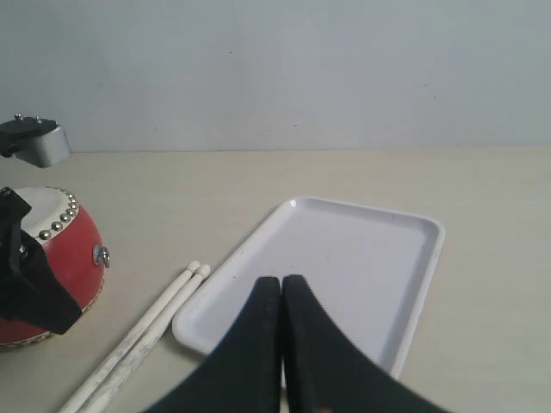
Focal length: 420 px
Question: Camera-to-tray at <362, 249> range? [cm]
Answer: 44.8 centimeters

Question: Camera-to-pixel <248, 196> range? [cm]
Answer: 56.8 centimeters

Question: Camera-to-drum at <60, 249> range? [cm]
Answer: 39.1 centimeters

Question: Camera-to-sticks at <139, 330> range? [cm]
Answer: 37.8 centimeters

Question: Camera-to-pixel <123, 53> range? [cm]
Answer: 63.6 centimeters

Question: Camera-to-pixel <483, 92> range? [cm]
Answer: 58.7 centimeters

